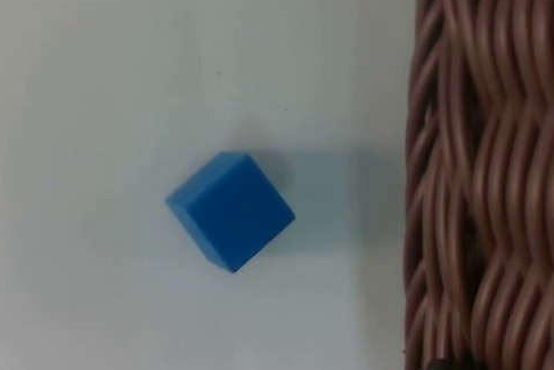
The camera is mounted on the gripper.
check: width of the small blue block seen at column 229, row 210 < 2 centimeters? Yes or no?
no
